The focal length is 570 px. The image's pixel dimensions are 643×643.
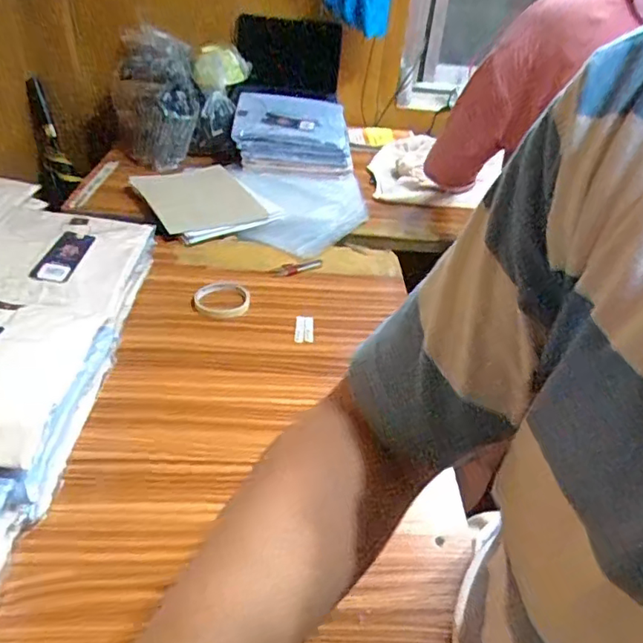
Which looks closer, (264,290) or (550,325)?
(550,325)

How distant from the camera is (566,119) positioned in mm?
255

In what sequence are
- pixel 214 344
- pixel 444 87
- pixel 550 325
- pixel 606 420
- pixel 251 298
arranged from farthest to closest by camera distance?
pixel 444 87, pixel 251 298, pixel 214 344, pixel 550 325, pixel 606 420

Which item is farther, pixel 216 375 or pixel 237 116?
pixel 237 116

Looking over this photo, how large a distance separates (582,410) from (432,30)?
153.1cm

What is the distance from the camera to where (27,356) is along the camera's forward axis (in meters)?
0.614

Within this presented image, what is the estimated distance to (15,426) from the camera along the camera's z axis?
540 millimetres

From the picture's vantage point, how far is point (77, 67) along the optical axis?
1058 mm

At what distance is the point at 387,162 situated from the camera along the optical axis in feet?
4.591

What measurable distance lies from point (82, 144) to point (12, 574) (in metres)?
1.162

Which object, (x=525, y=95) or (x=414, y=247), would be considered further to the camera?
(x=414, y=247)

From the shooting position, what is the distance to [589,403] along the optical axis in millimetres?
236

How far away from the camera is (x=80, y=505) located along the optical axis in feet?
1.926

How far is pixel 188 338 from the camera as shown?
818 millimetres

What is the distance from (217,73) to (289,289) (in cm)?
65.4

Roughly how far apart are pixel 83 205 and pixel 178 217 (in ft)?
1.070

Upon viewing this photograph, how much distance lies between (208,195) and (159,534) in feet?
3.112

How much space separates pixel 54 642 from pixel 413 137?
4.339ft

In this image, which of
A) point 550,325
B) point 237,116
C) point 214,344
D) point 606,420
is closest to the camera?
point 606,420

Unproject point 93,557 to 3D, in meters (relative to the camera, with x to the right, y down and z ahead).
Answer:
(-0.221, 0.228, 0.546)

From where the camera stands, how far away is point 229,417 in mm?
706

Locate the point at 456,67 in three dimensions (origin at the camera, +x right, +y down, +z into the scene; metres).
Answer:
(0.392, -0.738, 1.646)

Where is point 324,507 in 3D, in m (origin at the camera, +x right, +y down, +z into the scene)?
(0.002, 0.103, 0.312)
